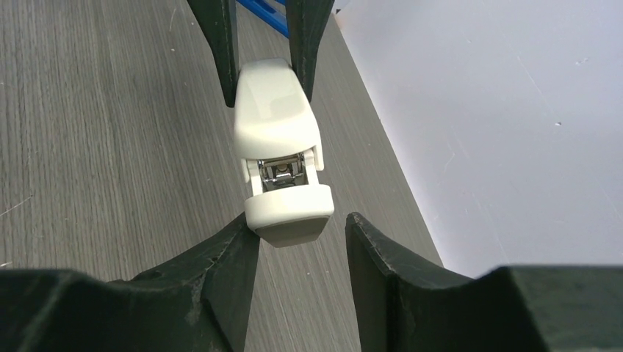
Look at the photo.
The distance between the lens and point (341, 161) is 42.6 cm.
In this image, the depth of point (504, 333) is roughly 3.7 cm.
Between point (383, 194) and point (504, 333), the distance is 44.9 cm.
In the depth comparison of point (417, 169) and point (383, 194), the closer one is point (383, 194).
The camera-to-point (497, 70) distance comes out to 51.2 cm.
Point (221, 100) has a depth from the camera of 30.1 cm.
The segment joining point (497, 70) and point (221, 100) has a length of 45.6 cm.
